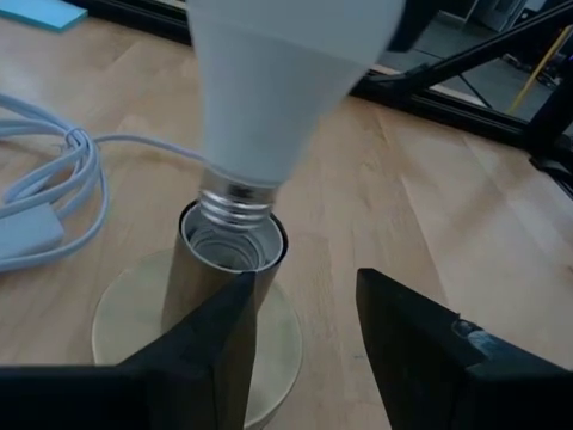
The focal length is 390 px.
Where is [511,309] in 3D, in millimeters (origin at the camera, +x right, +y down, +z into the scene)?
(163, 69, 285)

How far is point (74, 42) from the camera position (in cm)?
38.7

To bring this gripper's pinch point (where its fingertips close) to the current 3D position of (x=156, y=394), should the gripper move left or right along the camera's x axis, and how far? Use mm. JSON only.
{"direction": "left", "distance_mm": 19}

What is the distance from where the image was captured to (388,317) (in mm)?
83

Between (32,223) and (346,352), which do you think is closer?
(32,223)

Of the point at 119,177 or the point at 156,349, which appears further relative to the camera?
the point at 119,177

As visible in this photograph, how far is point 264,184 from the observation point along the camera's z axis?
11.7 centimetres

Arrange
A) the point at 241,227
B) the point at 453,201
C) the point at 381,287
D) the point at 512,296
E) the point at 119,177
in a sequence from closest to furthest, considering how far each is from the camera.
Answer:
the point at 381,287 < the point at 241,227 < the point at 119,177 < the point at 512,296 < the point at 453,201

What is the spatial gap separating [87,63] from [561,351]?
45.8 centimetres

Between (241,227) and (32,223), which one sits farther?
(32,223)

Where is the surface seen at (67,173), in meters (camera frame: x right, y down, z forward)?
(-0.141, -0.027, 0.242)

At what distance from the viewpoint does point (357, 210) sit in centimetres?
31.8

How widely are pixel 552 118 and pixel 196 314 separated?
614 millimetres

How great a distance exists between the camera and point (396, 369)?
80 mm

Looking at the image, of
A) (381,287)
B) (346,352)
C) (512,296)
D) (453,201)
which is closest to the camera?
(381,287)

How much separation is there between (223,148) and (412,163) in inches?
13.58

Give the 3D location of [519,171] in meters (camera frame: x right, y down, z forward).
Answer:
(0.294, -0.055, 0.498)

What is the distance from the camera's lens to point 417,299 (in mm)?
85

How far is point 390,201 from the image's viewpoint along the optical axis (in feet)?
1.137

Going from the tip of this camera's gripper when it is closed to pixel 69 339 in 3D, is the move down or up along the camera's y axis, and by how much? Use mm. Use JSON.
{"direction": "down", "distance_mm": 36}

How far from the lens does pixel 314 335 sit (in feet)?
0.702

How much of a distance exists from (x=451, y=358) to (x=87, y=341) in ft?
0.540

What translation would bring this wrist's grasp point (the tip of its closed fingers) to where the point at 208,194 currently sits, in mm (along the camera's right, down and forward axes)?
(-30, -27, 10)

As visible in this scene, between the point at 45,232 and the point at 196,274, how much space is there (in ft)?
0.349

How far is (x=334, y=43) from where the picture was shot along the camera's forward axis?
92mm

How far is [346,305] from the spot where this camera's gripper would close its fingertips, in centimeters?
13.7

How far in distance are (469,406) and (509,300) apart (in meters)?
0.276
